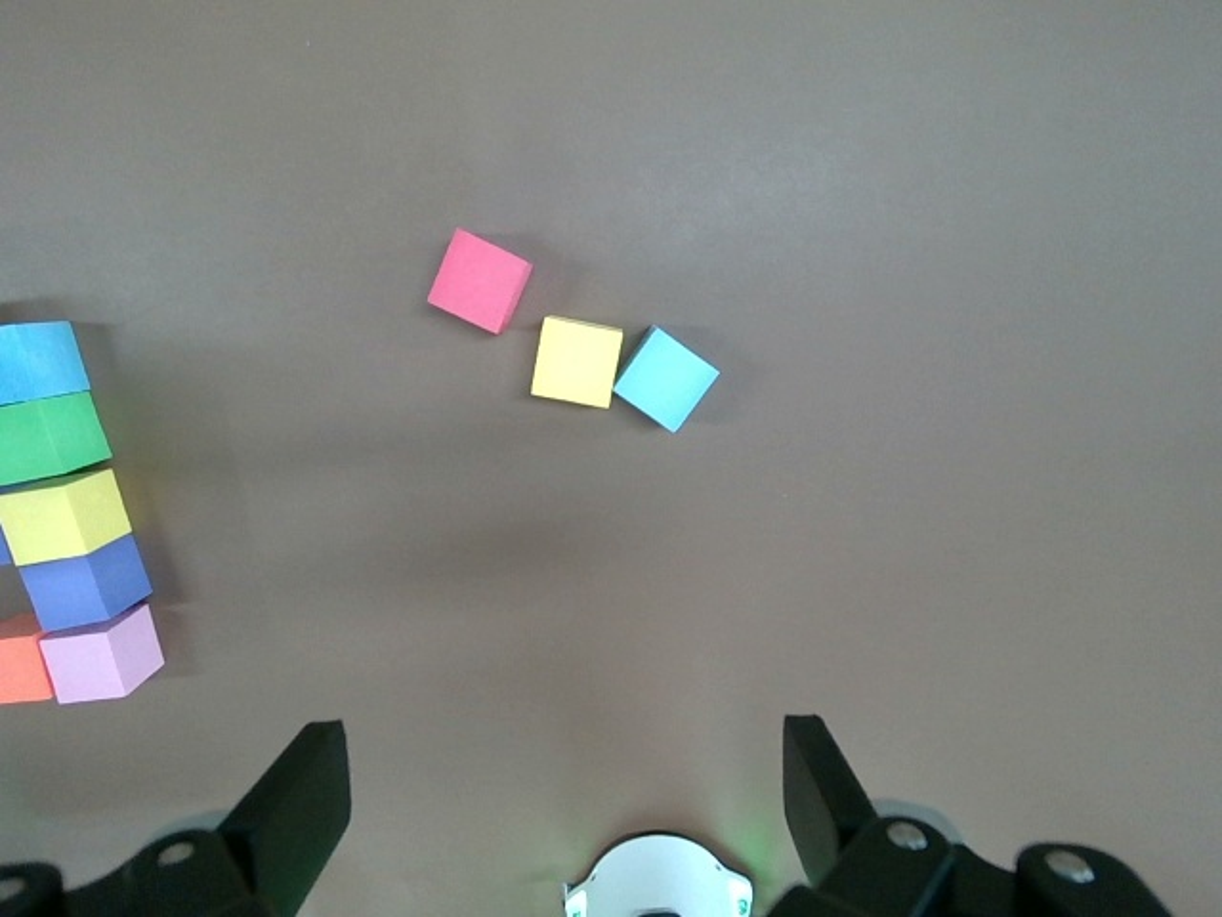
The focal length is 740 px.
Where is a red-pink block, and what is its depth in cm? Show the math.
Location: (482, 277)
Opposite edges: (442, 264), (518, 300)
Apparent size = √((518 − 442)² + (300 − 264)²) = 84 px
Real size ≈ 6.3 cm
Distance from the camera = focal length × real size ÷ apparent size = 740 × 6.3 ÷ 84 = 55.5 cm
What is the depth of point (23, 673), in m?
0.63
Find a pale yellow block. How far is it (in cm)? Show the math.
Location: (579, 352)
Opposite edges: (537, 354), (616, 369)
Apparent size = √((616 − 537)² + (369 − 354)²) = 80 px
Real size ≈ 6.2 cm
Distance from the camera = focal length × real size ÷ apparent size = 740 × 6.2 ÷ 80 = 57.4 cm
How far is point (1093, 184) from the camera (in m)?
0.59
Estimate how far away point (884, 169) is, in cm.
58.9
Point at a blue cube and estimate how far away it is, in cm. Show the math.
Location: (663, 383)
Opposite edges: (633, 357), (697, 402)
Apparent size = √((697 − 633)² + (402 − 357)²) = 78 px
Real size ≈ 6.1 cm
Distance from the camera = focal length × real size ÷ apparent size = 740 × 6.1 ÷ 78 = 57.9 cm
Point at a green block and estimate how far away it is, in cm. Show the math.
Location: (52, 438)
Opposite edges: (42, 400), (56, 473)
Apparent size = √((56 − 42)² + (473 − 400)²) = 74 px
Real size ≈ 5.9 cm
Distance from the camera = focal length × real size ÷ apparent size = 740 × 5.9 ÷ 74 = 59.0 cm
